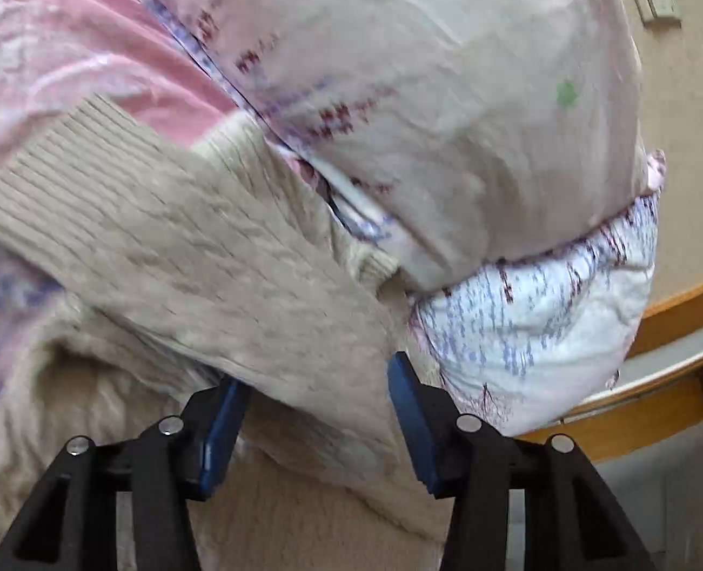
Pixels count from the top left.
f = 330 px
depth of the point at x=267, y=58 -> about 5.9 inches
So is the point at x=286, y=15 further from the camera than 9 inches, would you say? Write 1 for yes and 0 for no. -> 0
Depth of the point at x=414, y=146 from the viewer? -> about 7.4 inches
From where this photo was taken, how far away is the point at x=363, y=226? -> about 10.0 inches
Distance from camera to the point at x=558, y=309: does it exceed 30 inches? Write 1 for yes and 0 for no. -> 0
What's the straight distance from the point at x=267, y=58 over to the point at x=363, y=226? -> about 5.6 inches
